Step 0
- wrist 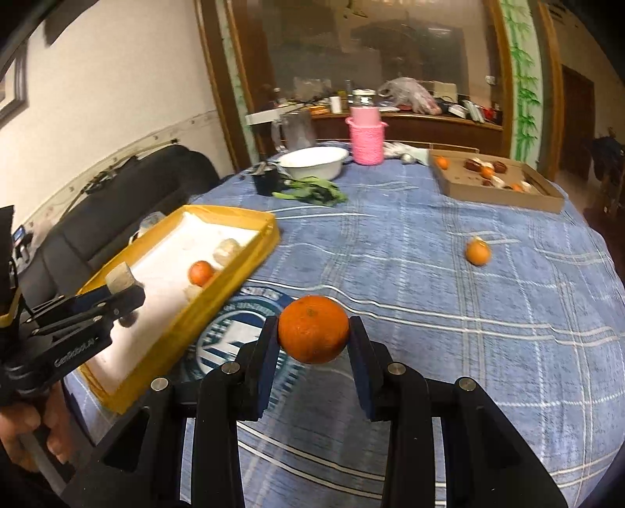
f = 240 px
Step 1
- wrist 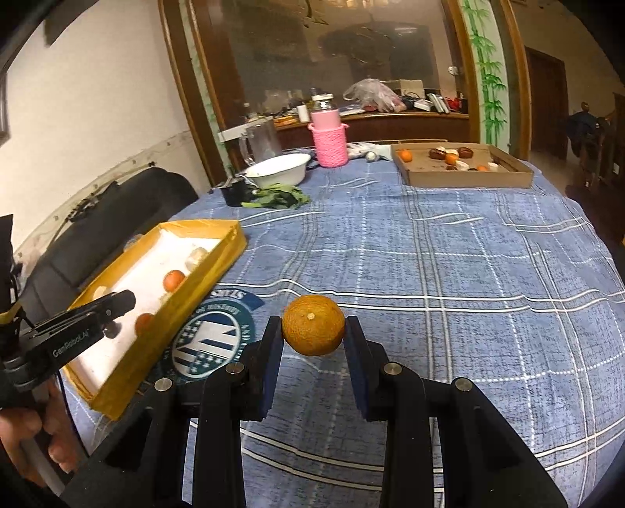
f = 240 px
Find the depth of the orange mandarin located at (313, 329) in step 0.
Roughly 10.2 centimeters from the viewpoint.

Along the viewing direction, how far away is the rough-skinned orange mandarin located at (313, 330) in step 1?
About 10.3 centimeters.

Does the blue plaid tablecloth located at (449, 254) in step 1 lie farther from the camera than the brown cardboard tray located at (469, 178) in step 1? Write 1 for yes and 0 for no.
0

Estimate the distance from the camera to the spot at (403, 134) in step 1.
I'd estimate 79.1 centimeters.

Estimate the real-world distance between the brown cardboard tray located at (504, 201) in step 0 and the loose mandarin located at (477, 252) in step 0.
It comes to 20.8 centimeters.

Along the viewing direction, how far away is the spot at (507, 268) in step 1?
20.4 centimeters, roughly.

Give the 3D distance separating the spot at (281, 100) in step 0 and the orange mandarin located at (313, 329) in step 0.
It comes to 139.0 centimeters.

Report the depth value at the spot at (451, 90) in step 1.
About 75.8 centimeters from the camera.

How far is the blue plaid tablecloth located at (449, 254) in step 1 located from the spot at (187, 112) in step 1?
Approximately 153.5 centimeters.

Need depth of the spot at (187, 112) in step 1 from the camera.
Its depth is about 110.8 centimeters.

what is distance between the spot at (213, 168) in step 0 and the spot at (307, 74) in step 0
They're about 76.0 centimeters apart.

